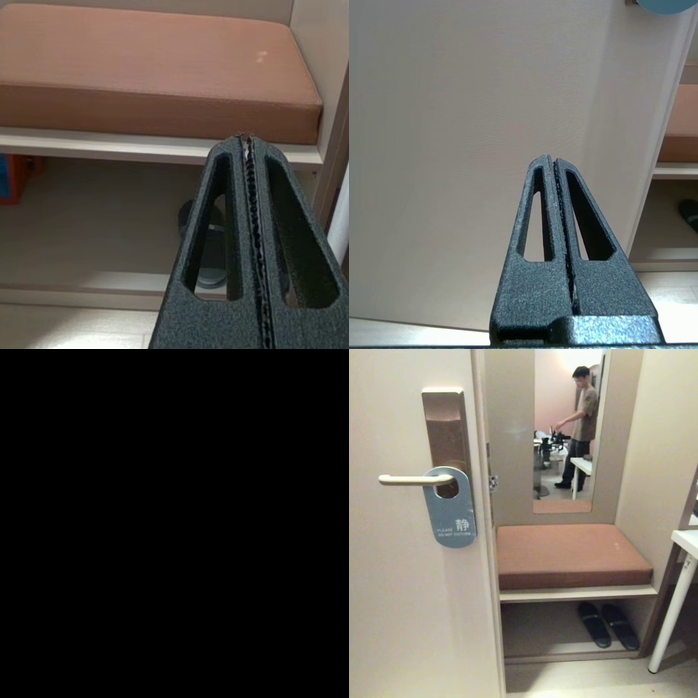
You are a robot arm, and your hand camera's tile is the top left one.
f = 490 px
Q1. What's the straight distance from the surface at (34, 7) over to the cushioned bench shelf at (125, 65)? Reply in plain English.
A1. Best guess: 38 cm.

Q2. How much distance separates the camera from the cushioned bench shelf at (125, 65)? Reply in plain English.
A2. That's 91 cm.

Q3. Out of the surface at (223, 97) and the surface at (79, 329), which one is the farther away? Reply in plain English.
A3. The surface at (79, 329) lies farther out.

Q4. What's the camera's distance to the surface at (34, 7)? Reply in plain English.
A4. Somewhere near 115 cm.

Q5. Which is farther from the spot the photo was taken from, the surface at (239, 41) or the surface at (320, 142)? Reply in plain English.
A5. The surface at (239, 41) is deeper.

